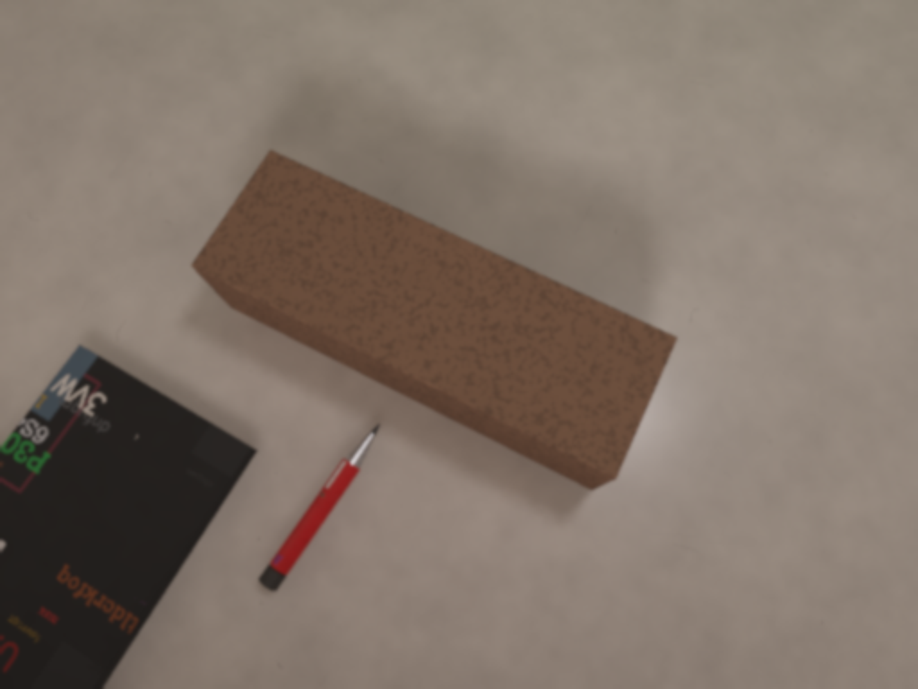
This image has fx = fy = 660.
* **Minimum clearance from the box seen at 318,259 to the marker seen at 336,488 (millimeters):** 23 millimeters
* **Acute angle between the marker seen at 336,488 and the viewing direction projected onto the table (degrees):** 35 degrees
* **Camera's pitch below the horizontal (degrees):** 73 degrees
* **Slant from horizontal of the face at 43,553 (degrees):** 0 degrees
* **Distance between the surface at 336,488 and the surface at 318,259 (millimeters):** 131 millimeters
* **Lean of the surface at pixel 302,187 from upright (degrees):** 90 degrees
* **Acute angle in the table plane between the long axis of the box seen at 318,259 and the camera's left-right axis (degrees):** 27 degrees
